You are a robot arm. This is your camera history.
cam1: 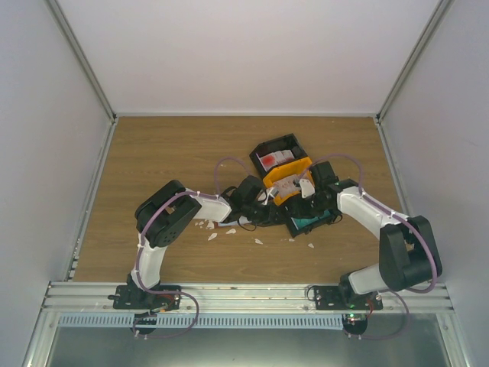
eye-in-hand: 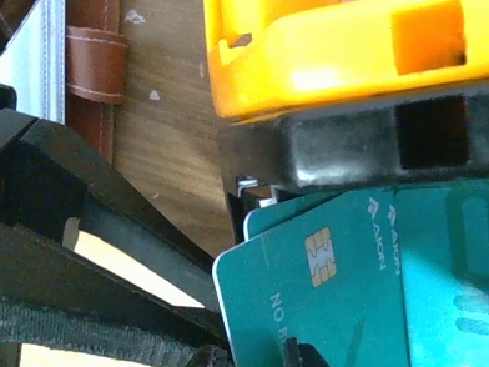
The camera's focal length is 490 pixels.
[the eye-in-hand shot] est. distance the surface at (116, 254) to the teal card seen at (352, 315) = 4.1 inches
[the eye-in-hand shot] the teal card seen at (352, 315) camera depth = 4.3 inches
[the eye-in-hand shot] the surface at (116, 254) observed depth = 7.3 inches
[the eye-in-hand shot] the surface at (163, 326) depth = 4.0 inches
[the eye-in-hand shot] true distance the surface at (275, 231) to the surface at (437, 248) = 1.8 inches
